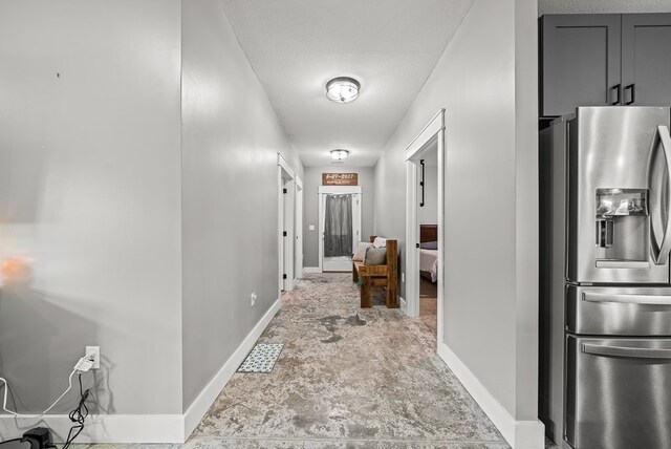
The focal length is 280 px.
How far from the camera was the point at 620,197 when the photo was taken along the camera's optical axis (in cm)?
129

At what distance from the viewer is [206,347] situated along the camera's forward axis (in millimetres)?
1662

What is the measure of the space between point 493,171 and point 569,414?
4.18ft

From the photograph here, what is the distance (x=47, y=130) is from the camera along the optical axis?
4.71ft

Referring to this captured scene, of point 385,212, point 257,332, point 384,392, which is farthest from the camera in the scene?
point 385,212

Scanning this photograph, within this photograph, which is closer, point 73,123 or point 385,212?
point 73,123

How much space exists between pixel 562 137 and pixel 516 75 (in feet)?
1.28

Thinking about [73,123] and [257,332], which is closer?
[73,123]

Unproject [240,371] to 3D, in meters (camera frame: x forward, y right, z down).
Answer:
(2.10, -0.72, 1.12)

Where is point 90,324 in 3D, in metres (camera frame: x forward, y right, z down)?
(1.42, -1.26, 0.52)

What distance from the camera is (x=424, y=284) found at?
5.26m

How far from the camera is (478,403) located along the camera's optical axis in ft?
5.58

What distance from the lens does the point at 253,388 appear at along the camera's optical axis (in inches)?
74.1

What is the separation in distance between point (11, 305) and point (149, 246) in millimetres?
802

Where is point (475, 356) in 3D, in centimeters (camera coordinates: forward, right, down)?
(180, 92, 86)

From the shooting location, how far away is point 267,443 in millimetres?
1410

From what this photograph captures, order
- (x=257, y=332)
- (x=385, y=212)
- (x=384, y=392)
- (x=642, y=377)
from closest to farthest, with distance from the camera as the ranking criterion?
(x=642, y=377)
(x=384, y=392)
(x=257, y=332)
(x=385, y=212)

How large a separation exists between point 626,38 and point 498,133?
2.84 feet

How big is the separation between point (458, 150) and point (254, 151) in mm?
1798

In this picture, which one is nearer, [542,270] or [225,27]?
[542,270]

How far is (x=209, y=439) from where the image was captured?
4.70 ft

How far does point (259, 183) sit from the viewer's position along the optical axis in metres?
2.81

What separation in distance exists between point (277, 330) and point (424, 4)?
3081 millimetres
